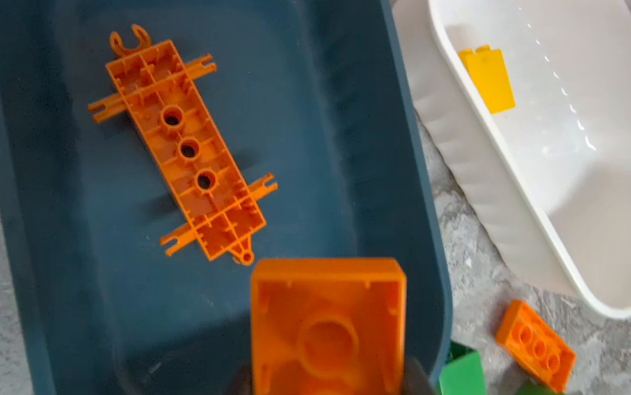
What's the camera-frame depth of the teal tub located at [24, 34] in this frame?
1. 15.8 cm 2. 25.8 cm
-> 1.
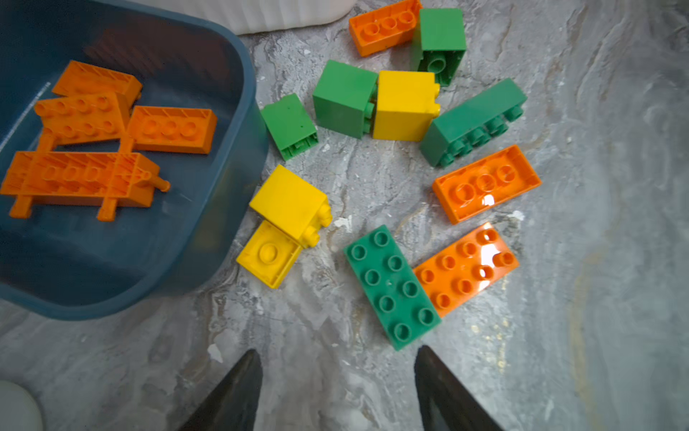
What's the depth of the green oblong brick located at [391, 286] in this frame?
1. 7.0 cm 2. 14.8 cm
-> 2.
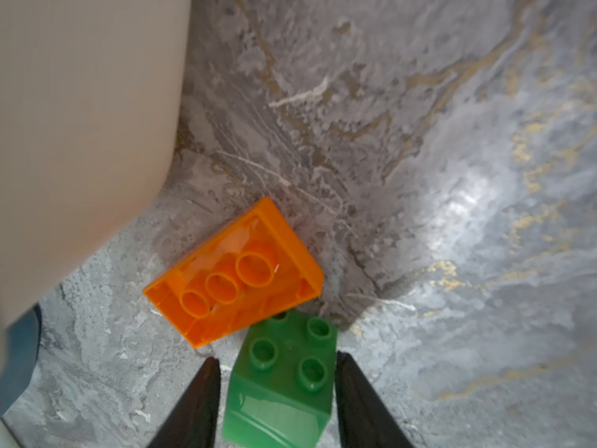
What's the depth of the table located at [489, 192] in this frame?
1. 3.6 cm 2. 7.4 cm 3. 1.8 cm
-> 2.
